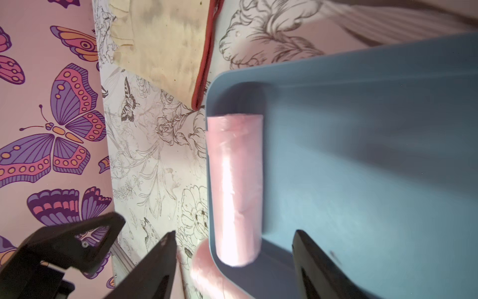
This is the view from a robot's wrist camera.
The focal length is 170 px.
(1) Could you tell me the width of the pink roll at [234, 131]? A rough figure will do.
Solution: 2 inches
